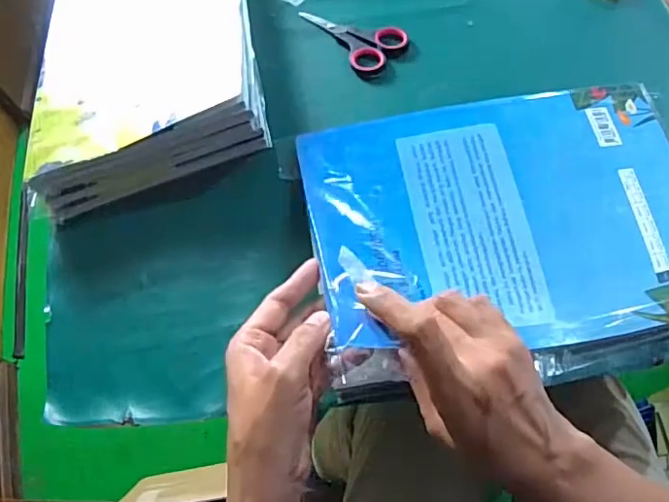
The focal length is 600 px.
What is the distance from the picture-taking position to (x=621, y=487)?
29.3cm

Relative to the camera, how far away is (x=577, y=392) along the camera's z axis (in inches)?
21.61

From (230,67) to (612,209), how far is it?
308mm

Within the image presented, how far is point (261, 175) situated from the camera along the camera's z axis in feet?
1.57

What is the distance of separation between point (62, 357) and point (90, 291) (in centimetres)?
6.0

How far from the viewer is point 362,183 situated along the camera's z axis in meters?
0.45

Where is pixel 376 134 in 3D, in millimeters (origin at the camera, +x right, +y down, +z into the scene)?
(33, -91, 459)

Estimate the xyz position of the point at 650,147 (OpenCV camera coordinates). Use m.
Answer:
(0.250, -0.088, 0.423)

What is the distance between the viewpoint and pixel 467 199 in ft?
1.41

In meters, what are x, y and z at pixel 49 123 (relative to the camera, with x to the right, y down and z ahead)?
(-0.249, -0.119, 0.479)

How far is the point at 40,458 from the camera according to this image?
113.6 centimetres

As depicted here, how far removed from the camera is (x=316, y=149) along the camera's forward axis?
46.0 cm

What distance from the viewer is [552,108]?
0.45m

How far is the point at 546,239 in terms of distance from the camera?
405 mm
